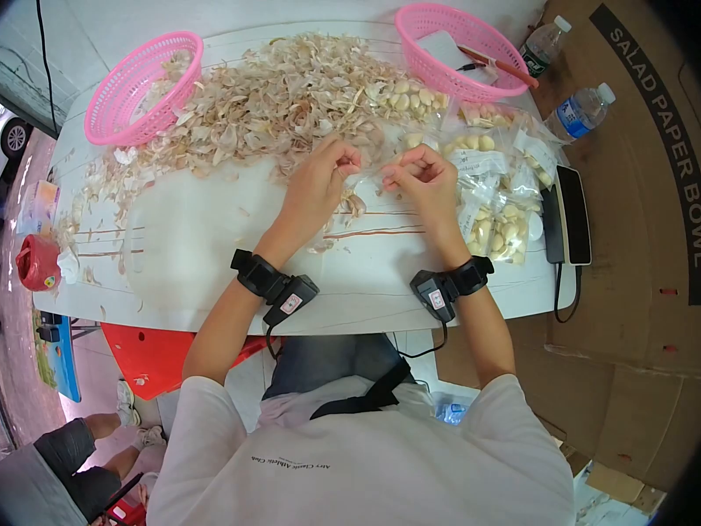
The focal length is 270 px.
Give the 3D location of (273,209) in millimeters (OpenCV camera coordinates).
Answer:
(-101, -71, 339)

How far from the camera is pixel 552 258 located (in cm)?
35.8

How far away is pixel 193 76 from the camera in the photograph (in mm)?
288

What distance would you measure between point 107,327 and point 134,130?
56.2 centimetres

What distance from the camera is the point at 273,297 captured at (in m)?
0.29

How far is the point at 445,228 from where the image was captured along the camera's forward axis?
28.4cm

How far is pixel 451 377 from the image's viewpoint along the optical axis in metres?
1.01

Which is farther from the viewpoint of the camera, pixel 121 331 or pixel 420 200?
pixel 121 331

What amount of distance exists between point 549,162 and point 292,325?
0.44 metres

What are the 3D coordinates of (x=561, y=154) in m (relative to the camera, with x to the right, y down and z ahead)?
(0.374, -0.186, 0.332)

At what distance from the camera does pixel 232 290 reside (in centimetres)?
28.0

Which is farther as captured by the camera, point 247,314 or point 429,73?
point 429,73

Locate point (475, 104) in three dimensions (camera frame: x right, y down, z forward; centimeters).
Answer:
(21.4, -26.2, 35.7)

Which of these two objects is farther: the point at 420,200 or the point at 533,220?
the point at 533,220

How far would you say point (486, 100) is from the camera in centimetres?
34.7

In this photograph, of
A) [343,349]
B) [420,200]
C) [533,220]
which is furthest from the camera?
[343,349]

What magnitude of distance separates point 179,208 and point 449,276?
381 mm

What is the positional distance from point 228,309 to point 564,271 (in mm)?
527

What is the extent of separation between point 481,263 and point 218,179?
363 millimetres

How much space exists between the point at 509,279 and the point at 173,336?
701mm

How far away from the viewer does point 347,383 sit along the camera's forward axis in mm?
445

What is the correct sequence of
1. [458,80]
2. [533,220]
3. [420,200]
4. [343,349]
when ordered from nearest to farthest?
[420,200]
[458,80]
[533,220]
[343,349]

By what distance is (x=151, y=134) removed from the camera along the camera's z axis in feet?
0.99
